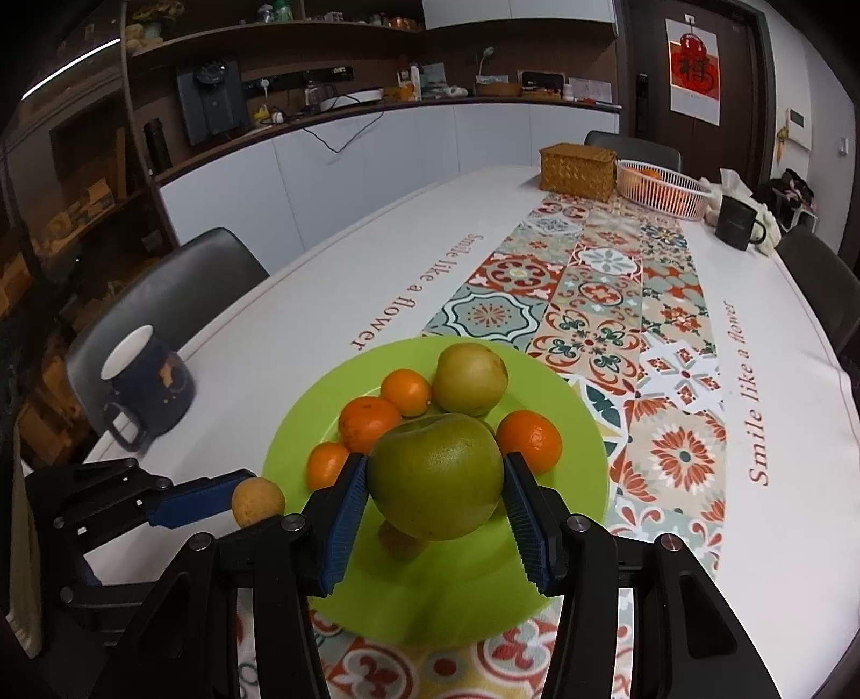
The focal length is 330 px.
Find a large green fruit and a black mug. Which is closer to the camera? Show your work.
Large green fruit: at (434, 471), depth: about 10.2 cm
Black mug: at (150, 382), depth: about 22.2 cm
Depths: 10.2 < 22.2
Closer: large green fruit
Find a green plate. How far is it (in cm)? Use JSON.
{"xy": [467, 591], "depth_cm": 14.2}
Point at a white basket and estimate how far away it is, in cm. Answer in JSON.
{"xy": [676, 195], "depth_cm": 48.5}
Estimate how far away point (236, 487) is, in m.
0.12
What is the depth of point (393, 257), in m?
0.43
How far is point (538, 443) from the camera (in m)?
0.17
